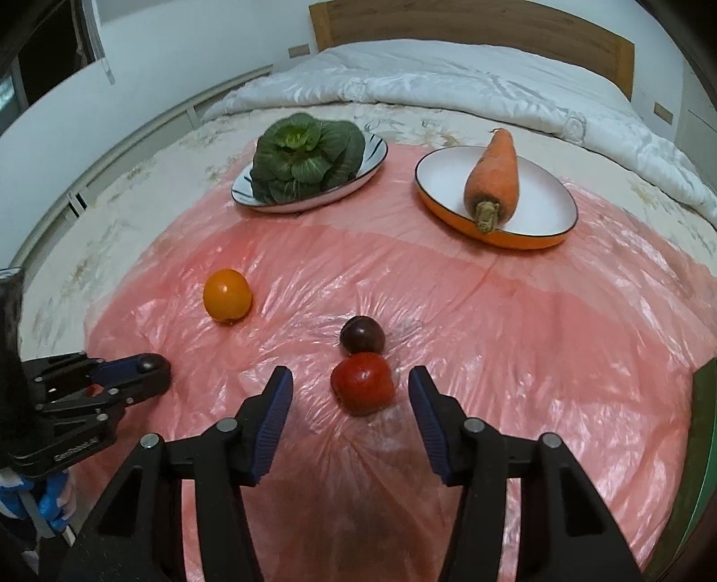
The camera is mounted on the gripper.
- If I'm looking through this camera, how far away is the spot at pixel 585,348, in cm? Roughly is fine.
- Approximately 13 cm
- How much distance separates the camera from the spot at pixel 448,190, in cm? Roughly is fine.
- Approximately 24 cm
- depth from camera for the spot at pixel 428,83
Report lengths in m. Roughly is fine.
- Approximately 0.45 m
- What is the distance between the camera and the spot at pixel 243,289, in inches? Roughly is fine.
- Approximately 7 in
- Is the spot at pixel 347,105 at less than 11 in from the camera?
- No
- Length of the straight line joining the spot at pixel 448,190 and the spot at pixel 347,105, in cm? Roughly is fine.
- Approximately 44 cm
